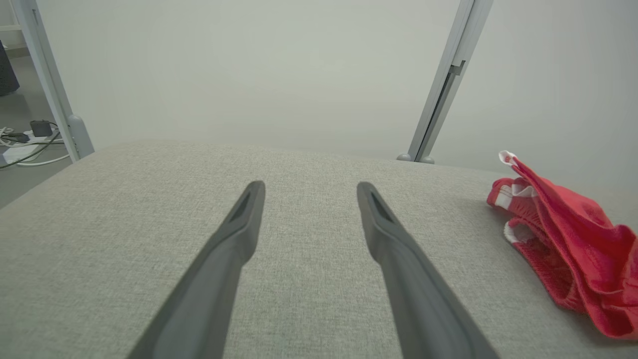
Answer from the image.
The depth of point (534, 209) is 22.0 cm.
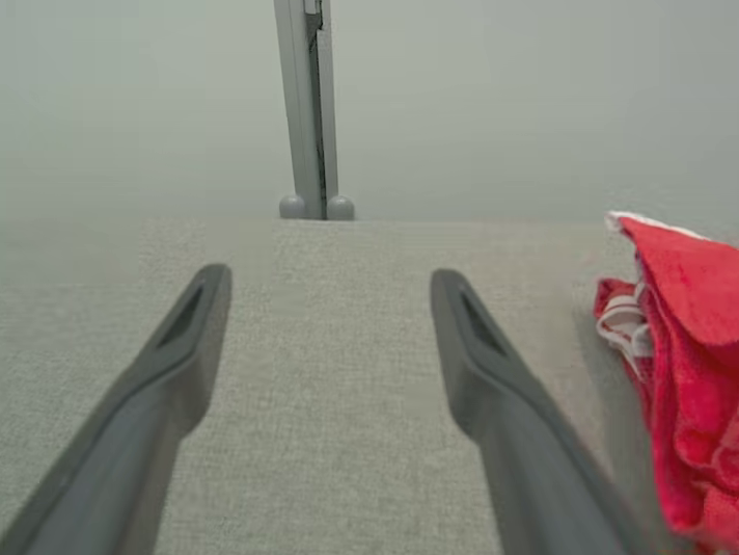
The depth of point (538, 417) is 7.5 cm.
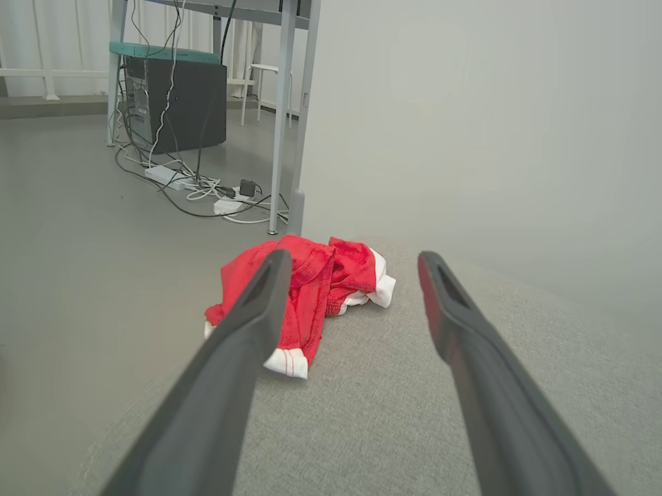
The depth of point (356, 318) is 35.6 cm.
